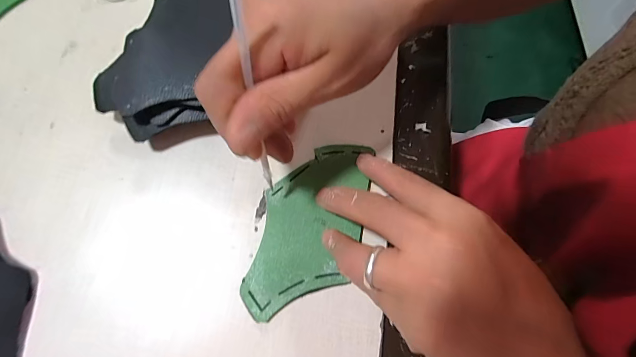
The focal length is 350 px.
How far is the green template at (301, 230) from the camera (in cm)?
23.1
